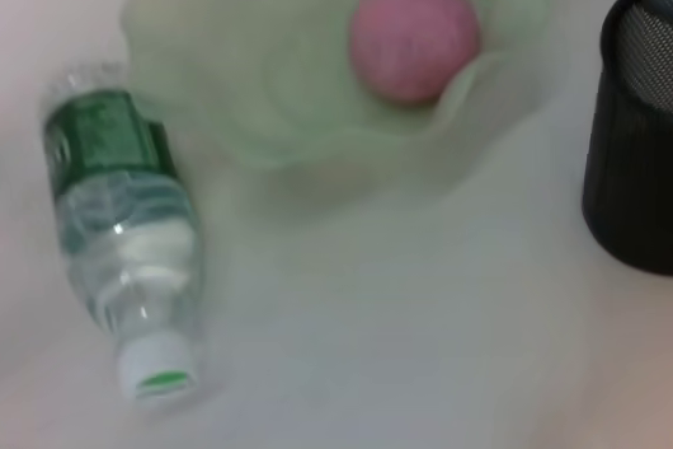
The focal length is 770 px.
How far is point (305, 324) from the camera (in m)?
0.356
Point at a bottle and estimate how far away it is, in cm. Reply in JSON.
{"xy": [123, 210], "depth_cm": 33.5}
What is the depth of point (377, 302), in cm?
35.7
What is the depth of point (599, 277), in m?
0.347
